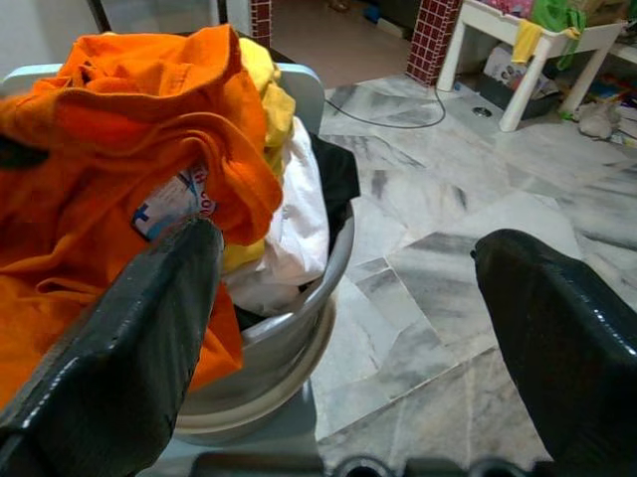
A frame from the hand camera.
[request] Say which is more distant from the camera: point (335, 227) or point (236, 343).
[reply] Given point (335, 227) and point (236, 343), the farther one from the lens is point (335, 227).
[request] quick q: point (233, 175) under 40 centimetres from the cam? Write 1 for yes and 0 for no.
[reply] 1
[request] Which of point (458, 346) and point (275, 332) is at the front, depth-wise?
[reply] Between point (458, 346) and point (275, 332), the one that comes first in depth is point (275, 332).
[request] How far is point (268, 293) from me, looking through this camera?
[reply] Relative to the camera, point (268, 293) sits at a depth of 32 centimetres.
